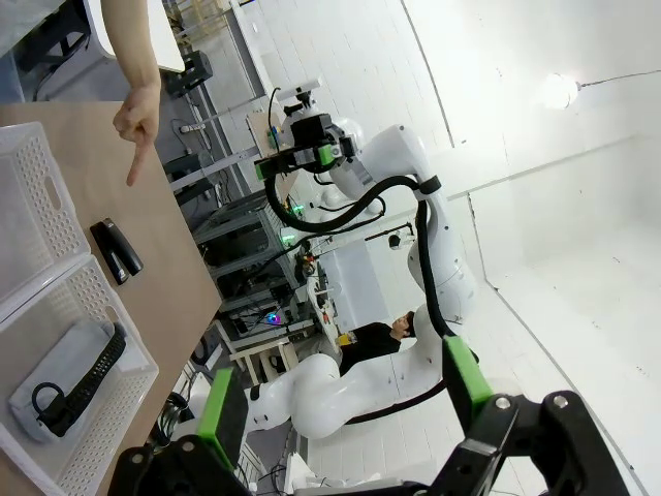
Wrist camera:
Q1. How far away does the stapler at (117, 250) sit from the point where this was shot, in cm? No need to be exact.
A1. 58 centimeters

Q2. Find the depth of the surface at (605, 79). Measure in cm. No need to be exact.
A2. 351 centimeters

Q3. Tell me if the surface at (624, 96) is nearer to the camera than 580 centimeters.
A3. Yep

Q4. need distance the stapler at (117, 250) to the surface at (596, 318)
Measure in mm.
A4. 4104 millimeters

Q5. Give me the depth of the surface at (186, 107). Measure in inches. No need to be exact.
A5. 132 inches

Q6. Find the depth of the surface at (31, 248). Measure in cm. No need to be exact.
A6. 41 centimeters

